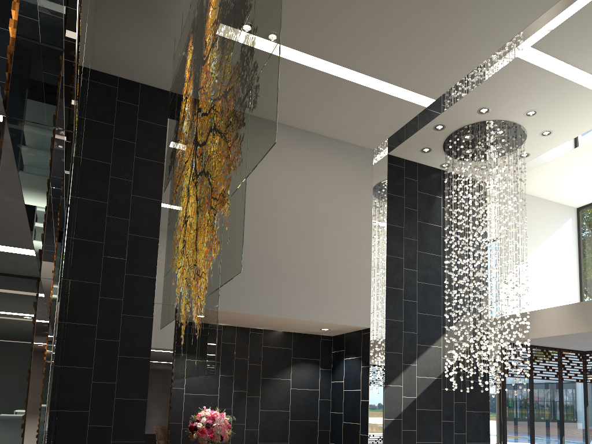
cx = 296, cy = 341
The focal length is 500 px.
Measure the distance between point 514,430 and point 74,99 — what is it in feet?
30.4

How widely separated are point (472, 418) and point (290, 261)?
14.4 feet

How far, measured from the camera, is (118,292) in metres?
6.67

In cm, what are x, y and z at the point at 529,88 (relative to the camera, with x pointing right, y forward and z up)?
(324, 690, 350)

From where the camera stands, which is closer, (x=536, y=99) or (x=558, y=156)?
(x=536, y=99)

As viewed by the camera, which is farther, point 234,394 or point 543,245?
point 543,245

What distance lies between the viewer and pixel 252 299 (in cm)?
747

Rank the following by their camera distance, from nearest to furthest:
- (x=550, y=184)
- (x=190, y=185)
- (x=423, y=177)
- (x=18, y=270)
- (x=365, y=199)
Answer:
(x=18, y=270) → (x=190, y=185) → (x=365, y=199) → (x=423, y=177) → (x=550, y=184)

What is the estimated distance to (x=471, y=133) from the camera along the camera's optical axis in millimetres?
8041

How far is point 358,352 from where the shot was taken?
857cm

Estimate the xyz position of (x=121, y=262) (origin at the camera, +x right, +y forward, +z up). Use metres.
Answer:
(-2.36, 6.73, 1.07)

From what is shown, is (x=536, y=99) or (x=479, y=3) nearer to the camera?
(x=479, y=3)

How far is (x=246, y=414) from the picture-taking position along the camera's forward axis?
338 inches

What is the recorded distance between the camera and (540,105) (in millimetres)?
7262

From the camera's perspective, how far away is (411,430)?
8.44m

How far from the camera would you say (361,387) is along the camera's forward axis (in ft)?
27.5

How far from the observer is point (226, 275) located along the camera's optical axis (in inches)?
123

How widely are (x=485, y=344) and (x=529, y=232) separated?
4.04 meters

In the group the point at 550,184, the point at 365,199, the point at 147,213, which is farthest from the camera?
the point at 550,184

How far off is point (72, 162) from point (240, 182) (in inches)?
37.2

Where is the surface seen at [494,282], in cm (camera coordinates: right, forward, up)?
(382, 958, 113)

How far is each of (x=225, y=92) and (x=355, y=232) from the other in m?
5.04

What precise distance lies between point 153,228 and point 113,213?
0.55 meters
